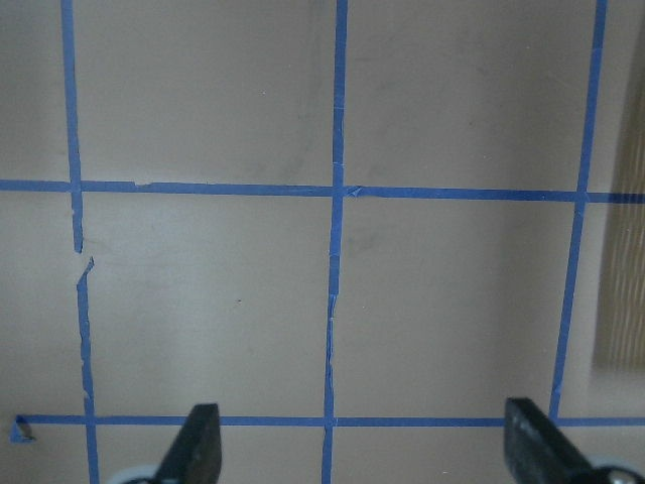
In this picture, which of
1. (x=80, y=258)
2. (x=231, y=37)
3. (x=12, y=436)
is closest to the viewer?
(x=231, y=37)

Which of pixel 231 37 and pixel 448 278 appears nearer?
pixel 231 37

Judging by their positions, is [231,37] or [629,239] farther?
[629,239]

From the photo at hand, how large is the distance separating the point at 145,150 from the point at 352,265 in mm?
224

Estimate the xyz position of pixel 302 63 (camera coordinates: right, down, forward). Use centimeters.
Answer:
(-2.0, -16.4, 42.9)

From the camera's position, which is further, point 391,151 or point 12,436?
point 12,436

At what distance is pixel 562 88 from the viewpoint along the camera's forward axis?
441mm

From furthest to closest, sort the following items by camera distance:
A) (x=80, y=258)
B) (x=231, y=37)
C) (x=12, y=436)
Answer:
(x=12, y=436) > (x=80, y=258) > (x=231, y=37)

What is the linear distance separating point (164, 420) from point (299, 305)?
0.188m

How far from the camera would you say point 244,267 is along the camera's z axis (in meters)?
0.462

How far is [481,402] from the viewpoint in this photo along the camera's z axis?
1.635 feet

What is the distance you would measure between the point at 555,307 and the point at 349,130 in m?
0.278

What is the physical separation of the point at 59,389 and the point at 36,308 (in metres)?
0.088

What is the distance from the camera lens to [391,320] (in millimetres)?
478

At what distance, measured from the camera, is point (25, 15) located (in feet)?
1.350

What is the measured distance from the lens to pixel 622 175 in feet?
1.505

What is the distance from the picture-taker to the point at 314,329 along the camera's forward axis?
476 mm

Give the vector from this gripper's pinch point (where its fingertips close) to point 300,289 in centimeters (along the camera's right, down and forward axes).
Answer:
(-3.6, -1.0, 30.8)

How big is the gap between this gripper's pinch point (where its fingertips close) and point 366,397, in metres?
0.350

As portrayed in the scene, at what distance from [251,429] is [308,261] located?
0.625 feet

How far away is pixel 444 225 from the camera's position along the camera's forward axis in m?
0.461

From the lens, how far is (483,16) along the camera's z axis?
0.427 metres

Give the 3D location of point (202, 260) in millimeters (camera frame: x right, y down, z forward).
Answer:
(-120, 18, 459)

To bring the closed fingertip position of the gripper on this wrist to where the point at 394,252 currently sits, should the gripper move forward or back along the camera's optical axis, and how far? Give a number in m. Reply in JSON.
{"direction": "forward", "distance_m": 0.305}

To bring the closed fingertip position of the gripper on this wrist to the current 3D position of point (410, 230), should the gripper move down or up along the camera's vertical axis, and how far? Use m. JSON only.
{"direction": "up", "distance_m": 0.069}

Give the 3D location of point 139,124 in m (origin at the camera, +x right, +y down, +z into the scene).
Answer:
(-0.171, -0.108, 0.433)

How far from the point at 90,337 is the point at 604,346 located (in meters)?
0.529
